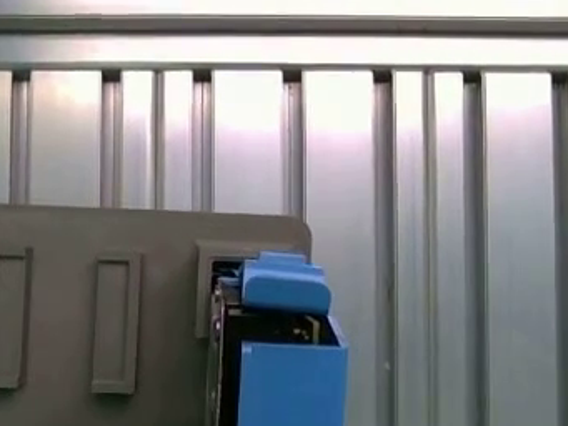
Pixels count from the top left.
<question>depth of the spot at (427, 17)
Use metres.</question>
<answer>0.300 metres.</answer>
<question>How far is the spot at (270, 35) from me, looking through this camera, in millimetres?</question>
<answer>292 millimetres.</answer>
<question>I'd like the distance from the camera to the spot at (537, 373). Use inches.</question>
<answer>11.8 inches.</answer>
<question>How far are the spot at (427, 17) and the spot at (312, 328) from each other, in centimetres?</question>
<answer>20.9 centimetres.</answer>
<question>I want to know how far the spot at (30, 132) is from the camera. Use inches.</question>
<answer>10.9 inches.</answer>
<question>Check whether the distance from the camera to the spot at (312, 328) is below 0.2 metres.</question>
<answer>Yes.</answer>
